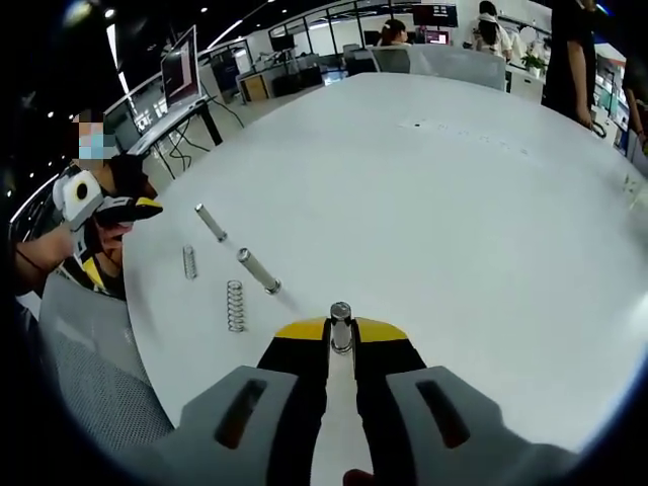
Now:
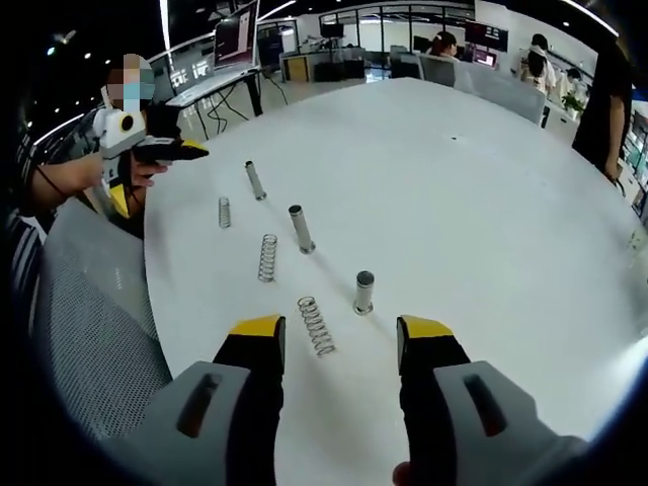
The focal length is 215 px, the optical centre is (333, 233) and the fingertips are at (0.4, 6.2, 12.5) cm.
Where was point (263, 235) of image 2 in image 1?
[227, 282]
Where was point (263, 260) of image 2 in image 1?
[231, 309]
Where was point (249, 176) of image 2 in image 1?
[204, 220]
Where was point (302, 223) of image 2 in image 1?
[256, 265]
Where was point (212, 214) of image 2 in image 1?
[179, 265]
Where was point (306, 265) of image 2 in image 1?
[275, 307]
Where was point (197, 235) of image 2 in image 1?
[170, 290]
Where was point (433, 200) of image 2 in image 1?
[404, 200]
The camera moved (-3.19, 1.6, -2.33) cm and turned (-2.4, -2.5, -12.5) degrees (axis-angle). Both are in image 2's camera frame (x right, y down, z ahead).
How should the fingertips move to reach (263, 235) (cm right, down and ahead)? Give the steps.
In image 1: (227, 282)
Lens distortion: too large to triangulate
Estimated depth ~ 24.3 cm
Right of the camera ~ -8.1 cm
Down from the camera ~ 0.3 cm
Offset = (right, down, depth) - fingertips = (-8.1, 0.3, 24.3) - (0.4, 6.2, 12.5) = (-8.5, -5.9, 11.8) cm
Is that point where the fingertips would close? no
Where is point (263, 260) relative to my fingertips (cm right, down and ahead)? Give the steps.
In image 1: (231, 309)
Lens distortion: too large to triangulate
Estimated depth ~ 21.7 cm
Right of the camera ~ -7.3 cm
Down from the camera ~ 2.9 cm
Offset = (right, down, depth) - fingertips = (-7.3, 2.9, 21.7) - (0.4, 6.2, 12.5) = (-7.7, -3.3, 9.2) cm
Is that point where the fingertips would close? no
